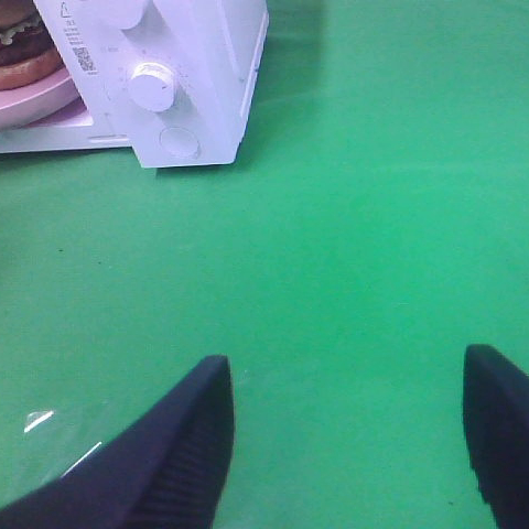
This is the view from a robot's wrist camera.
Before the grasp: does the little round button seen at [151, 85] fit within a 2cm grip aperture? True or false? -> false
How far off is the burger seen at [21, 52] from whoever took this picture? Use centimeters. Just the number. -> 49.4
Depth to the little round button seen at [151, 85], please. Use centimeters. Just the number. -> 44.1
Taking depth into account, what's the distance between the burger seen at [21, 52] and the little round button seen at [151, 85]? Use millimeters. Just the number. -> 150
